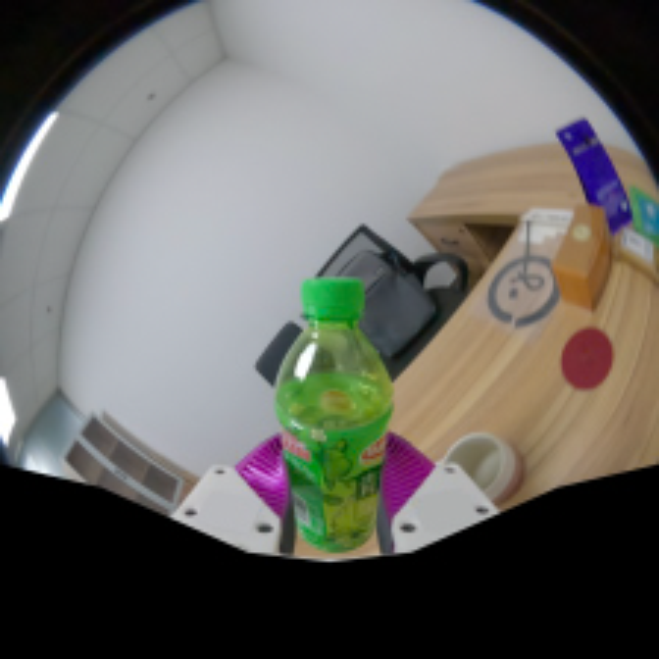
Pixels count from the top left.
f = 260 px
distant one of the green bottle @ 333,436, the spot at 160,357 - the spot at 160,357
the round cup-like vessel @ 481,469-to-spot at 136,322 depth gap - 120.4 cm
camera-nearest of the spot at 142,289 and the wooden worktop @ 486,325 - the wooden worktop @ 486,325
